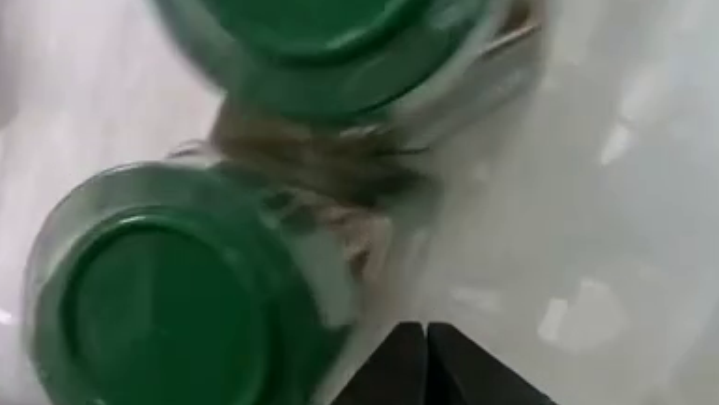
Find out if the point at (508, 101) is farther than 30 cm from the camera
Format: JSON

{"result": false}

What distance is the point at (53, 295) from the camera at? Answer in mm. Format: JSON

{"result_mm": 92}

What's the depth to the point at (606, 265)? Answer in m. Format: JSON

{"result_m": 0.179}

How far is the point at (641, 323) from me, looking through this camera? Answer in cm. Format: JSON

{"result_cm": 17.9}

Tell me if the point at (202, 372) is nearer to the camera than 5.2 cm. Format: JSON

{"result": false}

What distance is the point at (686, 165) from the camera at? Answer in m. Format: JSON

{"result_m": 0.172}

